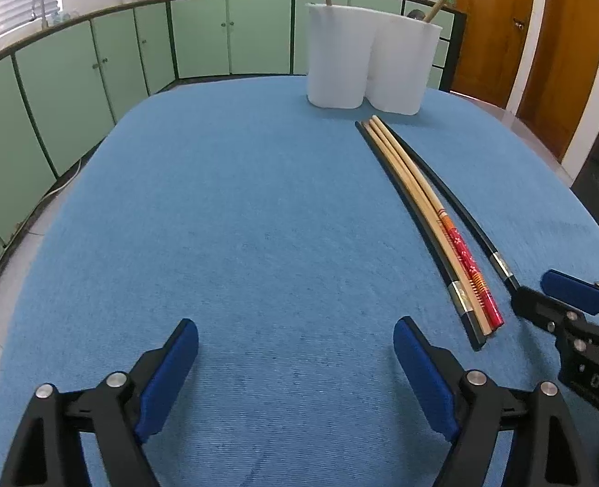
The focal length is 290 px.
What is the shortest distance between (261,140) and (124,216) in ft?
0.44

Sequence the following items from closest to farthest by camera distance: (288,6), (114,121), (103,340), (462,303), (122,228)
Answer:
(103,340) → (462,303) → (122,228) → (114,121) → (288,6)

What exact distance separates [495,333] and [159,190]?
0.806 ft

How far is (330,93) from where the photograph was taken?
284 millimetres

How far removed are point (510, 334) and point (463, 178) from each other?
150mm

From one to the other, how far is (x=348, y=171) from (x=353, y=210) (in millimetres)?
45

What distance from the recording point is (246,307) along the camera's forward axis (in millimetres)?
137

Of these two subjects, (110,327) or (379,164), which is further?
(379,164)

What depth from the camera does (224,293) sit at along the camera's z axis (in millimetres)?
142

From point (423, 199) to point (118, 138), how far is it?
315 mm

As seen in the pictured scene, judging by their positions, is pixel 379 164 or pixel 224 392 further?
pixel 379 164

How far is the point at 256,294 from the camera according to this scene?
0.467 feet

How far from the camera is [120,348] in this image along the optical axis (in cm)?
11.6

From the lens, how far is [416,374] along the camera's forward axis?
8.9 cm

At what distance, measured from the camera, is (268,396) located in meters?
0.11

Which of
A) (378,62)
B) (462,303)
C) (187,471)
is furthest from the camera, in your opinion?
(378,62)

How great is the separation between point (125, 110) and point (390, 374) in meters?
1.84

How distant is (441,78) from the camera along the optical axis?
1.63 m

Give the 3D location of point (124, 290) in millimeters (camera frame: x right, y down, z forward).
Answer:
(-100, 27, 138)

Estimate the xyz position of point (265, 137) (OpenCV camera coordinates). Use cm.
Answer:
(-3.1, -9.8, 24.7)

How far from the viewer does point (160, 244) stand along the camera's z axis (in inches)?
6.35

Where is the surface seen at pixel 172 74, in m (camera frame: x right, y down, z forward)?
(-0.997, -1.328, 1.777)

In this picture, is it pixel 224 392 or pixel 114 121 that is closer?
pixel 224 392
